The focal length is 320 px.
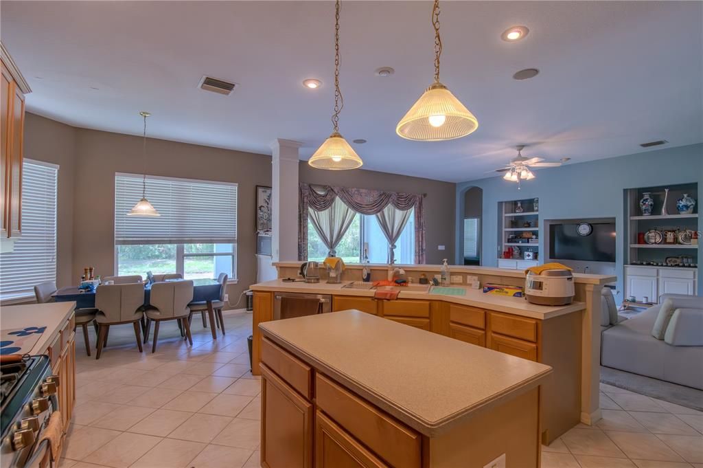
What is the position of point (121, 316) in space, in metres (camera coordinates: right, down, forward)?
(-2.57, 0.92, 3.62)

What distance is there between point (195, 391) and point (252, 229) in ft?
10.7

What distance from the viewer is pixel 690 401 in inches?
107

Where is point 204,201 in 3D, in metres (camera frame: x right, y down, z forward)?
(-2.43, -0.54, 5.36)

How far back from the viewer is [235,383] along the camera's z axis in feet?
9.93

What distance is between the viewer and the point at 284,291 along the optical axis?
3.17 m

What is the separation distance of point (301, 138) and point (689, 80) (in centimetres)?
427

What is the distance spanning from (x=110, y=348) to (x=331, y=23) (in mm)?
4324

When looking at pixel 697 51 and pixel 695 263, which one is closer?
pixel 697 51

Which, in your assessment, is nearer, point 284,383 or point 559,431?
point 284,383

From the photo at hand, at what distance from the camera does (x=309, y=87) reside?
315cm

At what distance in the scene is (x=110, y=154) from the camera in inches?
184

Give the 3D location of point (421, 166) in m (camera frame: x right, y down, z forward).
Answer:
(1.44, -1.38, 6.64)

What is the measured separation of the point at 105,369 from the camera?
3.31m

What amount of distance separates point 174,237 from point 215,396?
10.4 ft

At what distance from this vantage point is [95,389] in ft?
9.46

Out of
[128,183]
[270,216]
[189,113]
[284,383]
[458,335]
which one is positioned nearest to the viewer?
[284,383]

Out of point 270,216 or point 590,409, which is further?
point 270,216

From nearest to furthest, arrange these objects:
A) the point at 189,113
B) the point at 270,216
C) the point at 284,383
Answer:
the point at 284,383 < the point at 189,113 < the point at 270,216

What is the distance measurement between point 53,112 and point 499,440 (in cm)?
542

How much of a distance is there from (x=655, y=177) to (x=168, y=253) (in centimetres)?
804

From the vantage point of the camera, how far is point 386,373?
115 cm

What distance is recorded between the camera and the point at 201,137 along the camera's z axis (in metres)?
4.84
